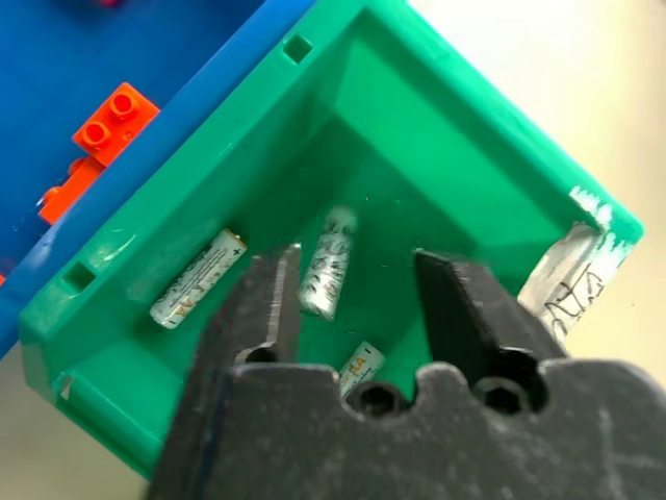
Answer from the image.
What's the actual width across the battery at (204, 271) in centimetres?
1.3 cm
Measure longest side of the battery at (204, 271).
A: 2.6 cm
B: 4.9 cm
B
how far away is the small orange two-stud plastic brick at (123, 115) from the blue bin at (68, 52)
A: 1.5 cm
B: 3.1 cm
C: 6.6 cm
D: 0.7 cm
C
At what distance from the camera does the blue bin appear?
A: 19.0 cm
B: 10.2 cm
A
